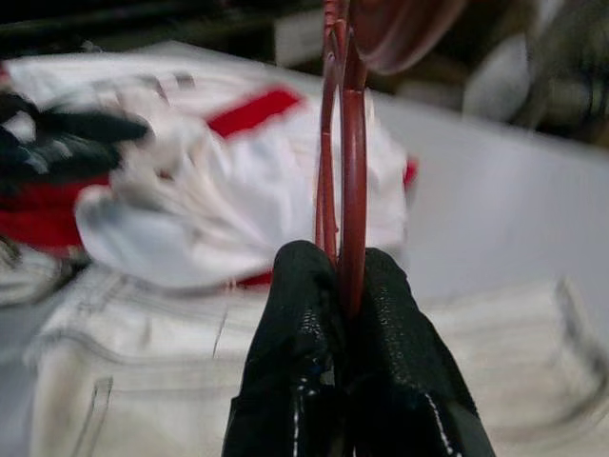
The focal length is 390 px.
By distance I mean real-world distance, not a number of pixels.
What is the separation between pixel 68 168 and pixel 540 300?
35.3 cm

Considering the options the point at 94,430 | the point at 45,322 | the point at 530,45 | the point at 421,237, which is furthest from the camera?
the point at 530,45

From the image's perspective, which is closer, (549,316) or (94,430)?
(94,430)

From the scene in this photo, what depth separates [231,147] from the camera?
330mm

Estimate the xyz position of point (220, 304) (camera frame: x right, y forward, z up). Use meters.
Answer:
(-0.064, 0.304, -0.060)

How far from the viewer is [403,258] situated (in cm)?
35.0

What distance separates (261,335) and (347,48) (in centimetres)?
5.3

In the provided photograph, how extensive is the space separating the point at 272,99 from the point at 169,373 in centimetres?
34.3

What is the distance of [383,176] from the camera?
356mm

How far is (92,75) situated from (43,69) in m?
0.06

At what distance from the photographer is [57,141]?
0.24m

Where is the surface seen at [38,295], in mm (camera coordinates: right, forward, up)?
(-207, 304, -53)

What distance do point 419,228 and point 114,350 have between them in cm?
28.6

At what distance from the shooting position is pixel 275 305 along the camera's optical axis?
68 millimetres

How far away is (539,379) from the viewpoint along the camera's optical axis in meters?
0.24

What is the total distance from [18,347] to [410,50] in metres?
0.32

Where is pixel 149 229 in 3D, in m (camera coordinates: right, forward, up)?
(-0.112, 0.286, -0.002)

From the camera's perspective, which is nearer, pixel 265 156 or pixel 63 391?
pixel 63 391

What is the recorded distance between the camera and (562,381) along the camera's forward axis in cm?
23.9

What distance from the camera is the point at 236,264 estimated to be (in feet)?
0.99

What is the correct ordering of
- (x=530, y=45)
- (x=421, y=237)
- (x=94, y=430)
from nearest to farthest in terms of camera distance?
1. (x=94, y=430)
2. (x=421, y=237)
3. (x=530, y=45)

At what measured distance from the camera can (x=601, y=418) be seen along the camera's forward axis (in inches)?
8.64

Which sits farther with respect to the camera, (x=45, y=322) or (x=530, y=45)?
(x=530, y=45)
